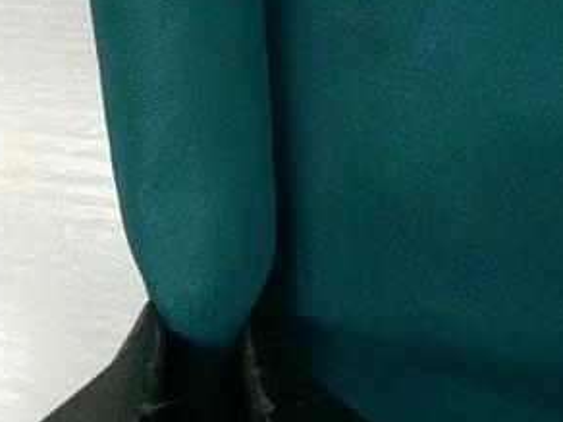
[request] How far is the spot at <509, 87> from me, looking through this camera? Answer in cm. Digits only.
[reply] 13
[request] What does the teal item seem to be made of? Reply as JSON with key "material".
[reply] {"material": "fabric"}
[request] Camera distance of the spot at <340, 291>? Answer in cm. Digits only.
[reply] 14
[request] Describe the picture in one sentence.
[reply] A dark gripper is at the bottom edge by a fold of teal cloth, with a pale, streaky surface visible on the left.
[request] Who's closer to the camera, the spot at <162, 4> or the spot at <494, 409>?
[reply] spot at <162, 4>
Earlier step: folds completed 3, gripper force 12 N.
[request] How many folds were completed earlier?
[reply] 3 folds
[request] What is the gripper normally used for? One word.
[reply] Grasping
